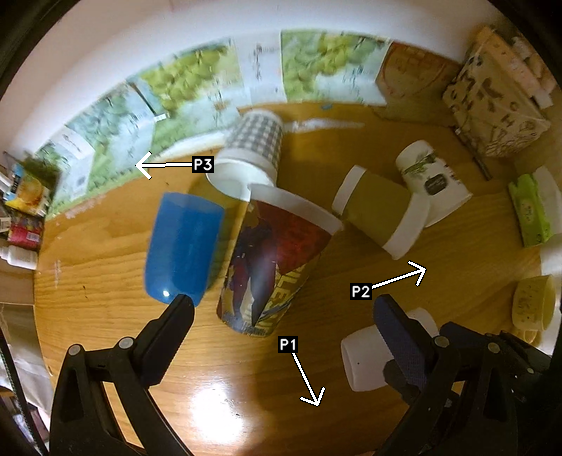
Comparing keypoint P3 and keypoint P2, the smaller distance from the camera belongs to keypoint P2.
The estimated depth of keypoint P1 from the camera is 19 centimetres.
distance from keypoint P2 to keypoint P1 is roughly 20 centimetres
